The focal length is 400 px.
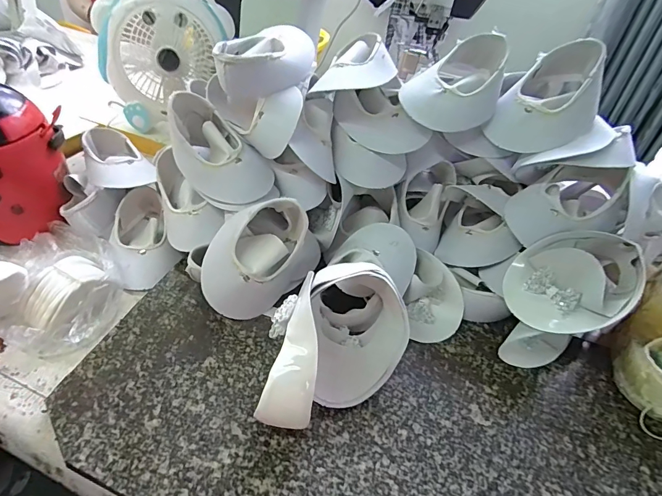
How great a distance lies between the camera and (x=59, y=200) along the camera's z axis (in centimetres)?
56.0

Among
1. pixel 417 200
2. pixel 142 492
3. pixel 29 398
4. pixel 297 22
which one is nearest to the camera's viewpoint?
pixel 142 492

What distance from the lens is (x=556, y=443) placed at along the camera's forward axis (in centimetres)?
43.0

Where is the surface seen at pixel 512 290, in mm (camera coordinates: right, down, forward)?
(219, 51, 495)

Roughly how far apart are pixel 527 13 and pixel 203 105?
1556 mm

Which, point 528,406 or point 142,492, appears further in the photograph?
point 528,406

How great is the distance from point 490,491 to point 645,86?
1863mm

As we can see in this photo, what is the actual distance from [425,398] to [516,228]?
241 mm

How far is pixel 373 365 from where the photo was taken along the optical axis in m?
0.436

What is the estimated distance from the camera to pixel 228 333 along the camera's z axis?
18.61 inches

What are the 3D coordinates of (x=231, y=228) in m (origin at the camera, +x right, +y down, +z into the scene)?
(-0.122, -0.024, 0.477)

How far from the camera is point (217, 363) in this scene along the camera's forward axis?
0.442m

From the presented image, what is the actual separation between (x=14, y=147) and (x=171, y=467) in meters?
0.442

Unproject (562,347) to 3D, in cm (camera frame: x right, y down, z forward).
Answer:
(28.7, 12.3, 51.4)

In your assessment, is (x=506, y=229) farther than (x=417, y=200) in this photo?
No

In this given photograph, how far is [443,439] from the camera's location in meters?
0.415

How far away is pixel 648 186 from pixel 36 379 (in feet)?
2.469

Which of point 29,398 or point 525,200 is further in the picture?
point 525,200

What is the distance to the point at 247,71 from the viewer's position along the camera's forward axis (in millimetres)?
462

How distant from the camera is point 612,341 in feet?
1.758

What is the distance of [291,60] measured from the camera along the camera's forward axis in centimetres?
49.1

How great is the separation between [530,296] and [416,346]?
5.79 inches

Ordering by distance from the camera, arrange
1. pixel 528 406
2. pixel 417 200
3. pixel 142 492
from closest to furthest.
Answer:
pixel 142 492
pixel 528 406
pixel 417 200
